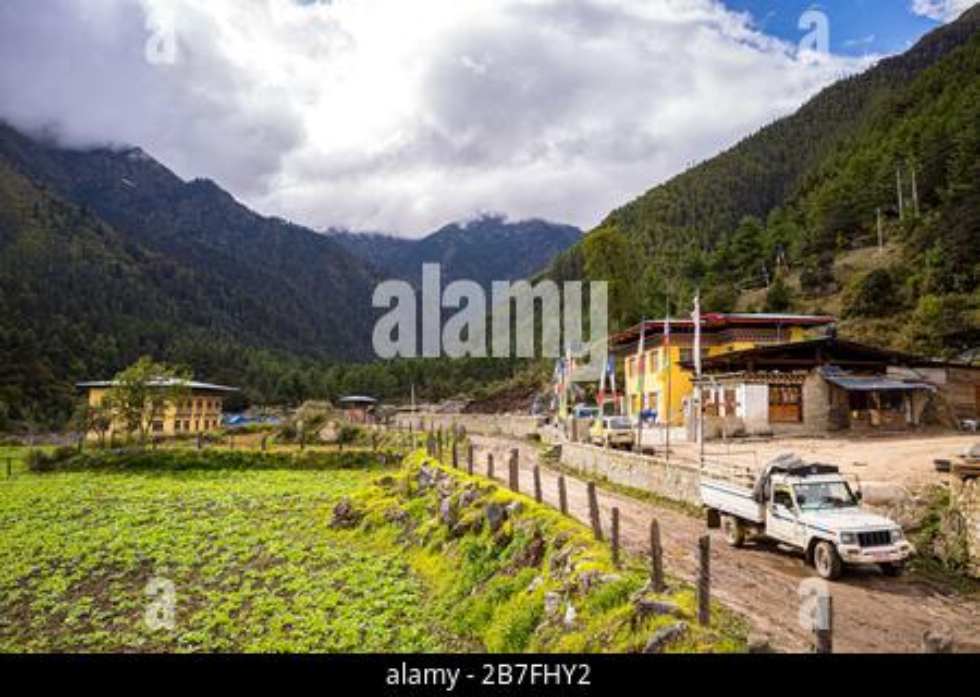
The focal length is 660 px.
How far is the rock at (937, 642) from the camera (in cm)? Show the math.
Opposite edges: (922, 641), (954, 643)
Real size ≈ 35.9 cm
Size in the image = sqrt((954 - 922)^2 + (643 - 641)^2) = 32 px
Depth = focal length * real size / size in the image = 660 * 35.9 / 32 = 740.4 cm
